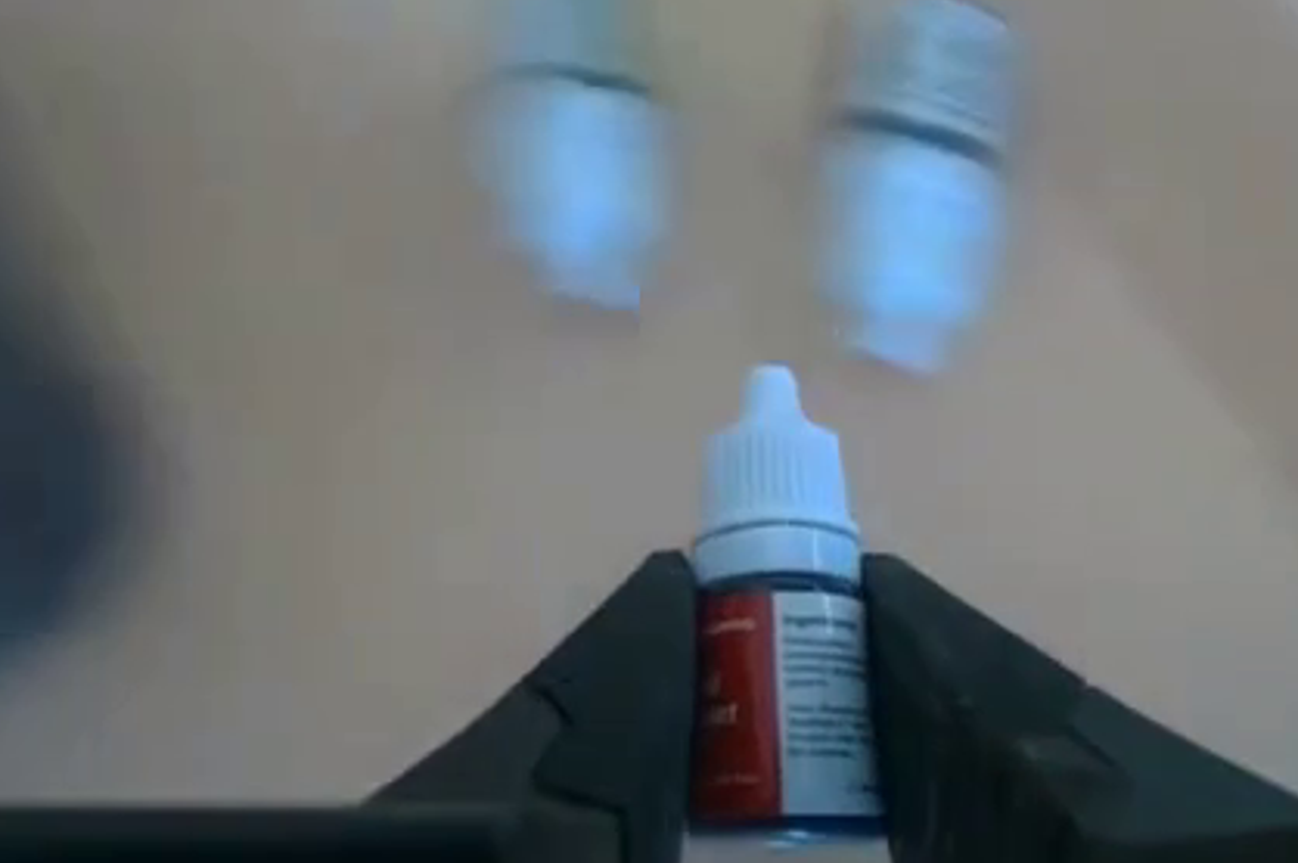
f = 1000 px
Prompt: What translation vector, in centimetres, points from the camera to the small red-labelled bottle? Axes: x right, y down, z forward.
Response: (0.8, 2.8, 8.3)

